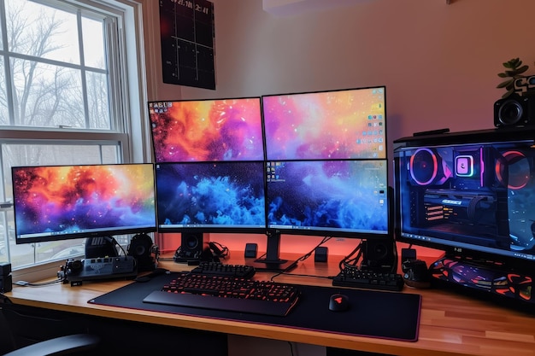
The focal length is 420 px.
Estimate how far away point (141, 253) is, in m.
1.890
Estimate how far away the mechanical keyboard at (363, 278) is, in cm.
152.5
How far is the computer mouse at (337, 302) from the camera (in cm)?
130.8
